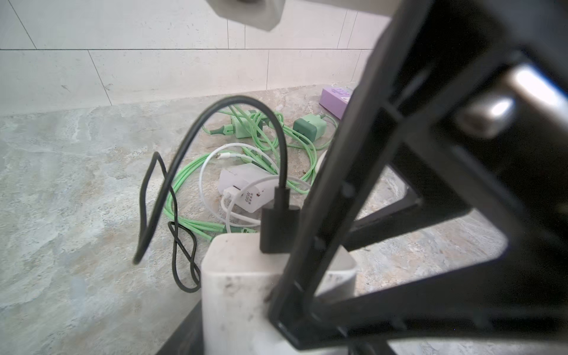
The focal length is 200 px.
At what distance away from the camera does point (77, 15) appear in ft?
0.967

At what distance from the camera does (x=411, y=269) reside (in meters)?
0.206

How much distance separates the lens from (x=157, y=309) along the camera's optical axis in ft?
0.515

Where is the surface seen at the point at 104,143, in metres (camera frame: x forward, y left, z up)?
(0.280, 0.239, 0.060)

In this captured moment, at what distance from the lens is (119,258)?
0.589ft

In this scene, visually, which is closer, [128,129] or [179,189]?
[179,189]

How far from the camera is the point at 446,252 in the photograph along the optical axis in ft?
0.742

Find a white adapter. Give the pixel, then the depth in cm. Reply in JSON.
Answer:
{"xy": [243, 292], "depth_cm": 6.4}

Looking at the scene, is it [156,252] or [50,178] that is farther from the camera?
[50,178]

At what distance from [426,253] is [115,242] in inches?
12.70

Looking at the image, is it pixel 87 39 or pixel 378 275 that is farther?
pixel 87 39

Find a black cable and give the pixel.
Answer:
(184, 147)

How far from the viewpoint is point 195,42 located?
0.383 m

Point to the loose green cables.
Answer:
[184, 187]

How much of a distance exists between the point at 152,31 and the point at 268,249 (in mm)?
439

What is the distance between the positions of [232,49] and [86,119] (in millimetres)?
292

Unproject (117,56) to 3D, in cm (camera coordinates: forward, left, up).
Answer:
(34.2, 27.0, 21.5)

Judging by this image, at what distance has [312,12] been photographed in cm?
45.5

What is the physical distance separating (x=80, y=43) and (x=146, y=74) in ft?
0.295

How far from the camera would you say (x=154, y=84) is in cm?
39.2
